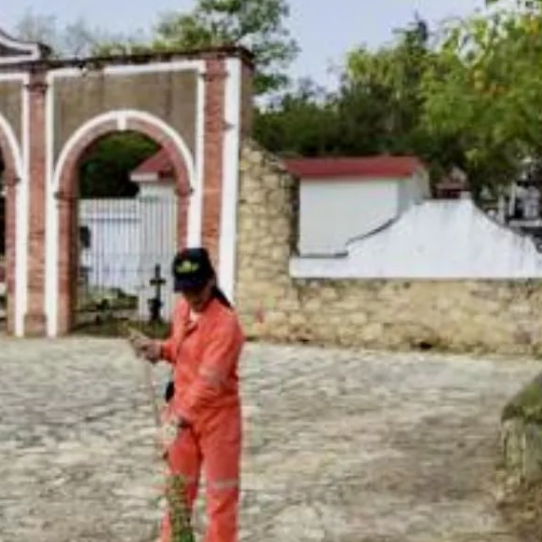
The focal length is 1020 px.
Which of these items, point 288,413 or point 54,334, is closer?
point 288,413

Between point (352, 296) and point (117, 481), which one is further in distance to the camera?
point (352, 296)

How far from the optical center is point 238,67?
15964 millimetres

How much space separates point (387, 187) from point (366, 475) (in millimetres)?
19368

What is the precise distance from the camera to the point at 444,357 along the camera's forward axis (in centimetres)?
1437

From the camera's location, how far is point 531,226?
18276 mm

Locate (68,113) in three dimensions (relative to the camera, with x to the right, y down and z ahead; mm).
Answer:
(-3353, -2610, 17036)

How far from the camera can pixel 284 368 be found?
12625 millimetres

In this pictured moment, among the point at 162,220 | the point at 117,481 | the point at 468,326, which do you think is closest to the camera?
the point at 117,481

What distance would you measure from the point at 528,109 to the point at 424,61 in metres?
1.03

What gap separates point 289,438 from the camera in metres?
7.73

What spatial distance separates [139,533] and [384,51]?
3.15 m

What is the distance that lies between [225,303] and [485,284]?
11.3m

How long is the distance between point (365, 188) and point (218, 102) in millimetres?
10003

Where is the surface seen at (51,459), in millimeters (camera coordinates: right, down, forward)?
(-1461, 1257, 6786)

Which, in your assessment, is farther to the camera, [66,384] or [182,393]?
[66,384]

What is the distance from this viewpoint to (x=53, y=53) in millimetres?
18639

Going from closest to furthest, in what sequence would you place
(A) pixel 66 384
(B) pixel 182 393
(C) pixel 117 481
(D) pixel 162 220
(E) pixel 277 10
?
(B) pixel 182 393 < (C) pixel 117 481 < (A) pixel 66 384 < (D) pixel 162 220 < (E) pixel 277 10

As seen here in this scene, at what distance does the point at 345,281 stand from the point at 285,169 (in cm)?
197

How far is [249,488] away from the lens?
603cm

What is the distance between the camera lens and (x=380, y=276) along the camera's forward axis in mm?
15618

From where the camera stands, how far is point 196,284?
397 centimetres

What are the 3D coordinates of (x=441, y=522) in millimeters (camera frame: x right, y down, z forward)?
(885, 1305, 5268)
